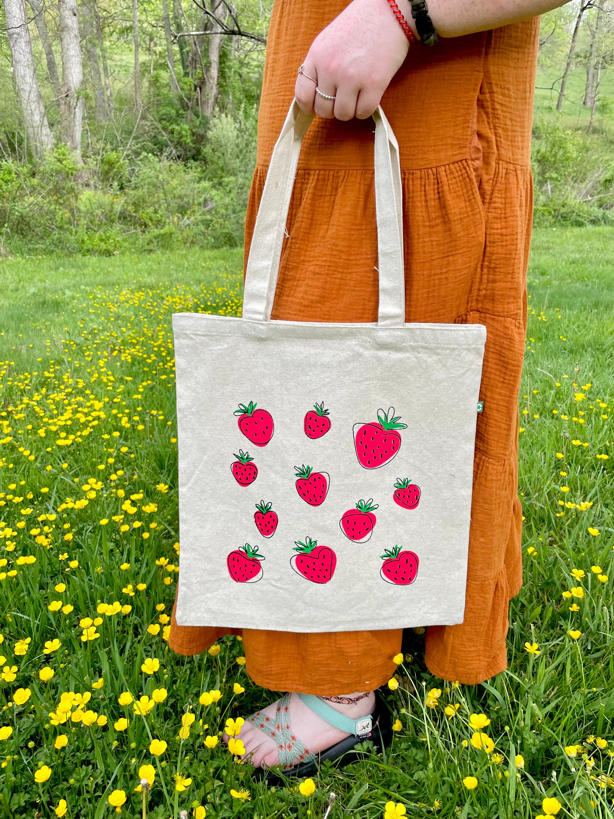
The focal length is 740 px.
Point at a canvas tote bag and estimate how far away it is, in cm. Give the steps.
Pixel: (324, 443)
Endpoints: (308, 120), (316, 632)
Span in the image = √((316 − 308)² + (632 − 120)²) = 512 px
True span ≈ 60.9 cm
Depth = focal length × true span ÷ span in the image = 740 × 60.9 ÷ 512 = 88.0 cm
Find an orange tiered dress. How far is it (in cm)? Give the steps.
Pixel: (445, 285)
Endpoints: (380, 683), (420, 49)
Span in the image = √((420 − 380)² + (683 − 49)²) = 635 px
True span ≈ 74.7 cm
Depth = focal length × true span ÷ span in the image = 740 × 74.7 ÷ 635 = 87.1 cm
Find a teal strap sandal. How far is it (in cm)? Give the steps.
Pixel: (291, 741)
Endpoints: (249, 721), (372, 720)
Span in the image = √((372 − 249)² + (721 − 720)²) = 123 px
True span ≈ 16.7 cm
Depth = focal length × true span ÷ span in the image = 740 × 16.7 ÷ 123 = 100.5 cm
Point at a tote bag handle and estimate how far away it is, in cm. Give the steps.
Pixel: (280, 213)
Endpoints: (255, 319), (391, 129)
Span in the image = √((391 − 255)² + (319 − 129)²) = 234 px
True span ≈ 26.3 cm
Depth = focal length × true span ÷ span in the image = 740 × 26.3 ÷ 234 = 83.2 cm
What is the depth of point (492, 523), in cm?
94.7
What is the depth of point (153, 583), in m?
1.273
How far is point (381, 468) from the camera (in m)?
0.882
